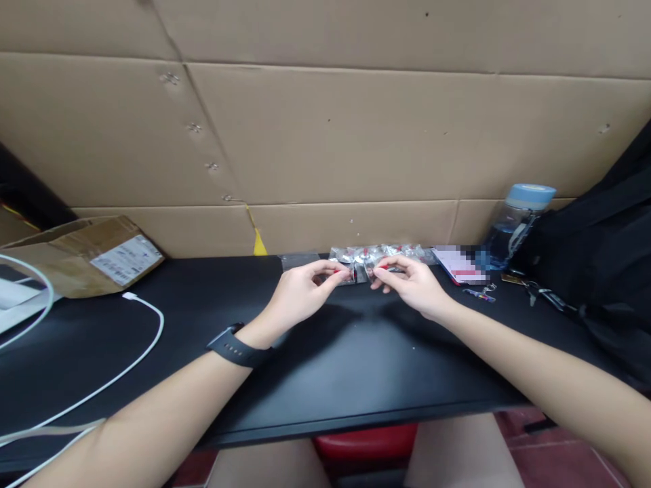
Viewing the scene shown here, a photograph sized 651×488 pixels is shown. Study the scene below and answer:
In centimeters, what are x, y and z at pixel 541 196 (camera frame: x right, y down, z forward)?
(38.2, -11.3, 29.9)

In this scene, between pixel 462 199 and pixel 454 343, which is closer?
pixel 454 343

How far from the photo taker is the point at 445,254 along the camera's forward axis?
477 millimetres

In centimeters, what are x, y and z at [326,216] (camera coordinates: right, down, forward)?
(0.4, -8.2, 49.6)

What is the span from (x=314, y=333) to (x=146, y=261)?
1.407ft

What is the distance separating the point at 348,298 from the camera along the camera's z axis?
406 millimetres

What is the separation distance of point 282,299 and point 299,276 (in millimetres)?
40

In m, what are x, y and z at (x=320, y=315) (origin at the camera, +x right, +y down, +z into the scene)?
(-0.005, 0.163, 0.381)

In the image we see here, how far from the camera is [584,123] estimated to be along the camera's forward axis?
0.296 m

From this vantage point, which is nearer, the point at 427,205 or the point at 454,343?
the point at 454,343

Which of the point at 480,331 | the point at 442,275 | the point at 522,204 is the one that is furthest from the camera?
the point at 442,275

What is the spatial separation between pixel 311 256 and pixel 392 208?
0.248 metres

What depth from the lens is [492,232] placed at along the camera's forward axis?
1.320 ft

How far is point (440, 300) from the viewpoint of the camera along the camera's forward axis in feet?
0.865

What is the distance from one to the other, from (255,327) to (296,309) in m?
0.049

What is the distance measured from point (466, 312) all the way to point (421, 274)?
8.7cm

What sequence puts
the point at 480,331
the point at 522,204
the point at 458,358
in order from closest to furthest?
the point at 480,331
the point at 458,358
the point at 522,204

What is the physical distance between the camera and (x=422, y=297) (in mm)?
268

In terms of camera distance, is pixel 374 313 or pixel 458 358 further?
pixel 374 313

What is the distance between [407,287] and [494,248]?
0.312 meters

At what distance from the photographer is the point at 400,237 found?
20.25 inches

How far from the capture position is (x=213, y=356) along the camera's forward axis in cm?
25.9

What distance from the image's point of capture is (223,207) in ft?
1.626
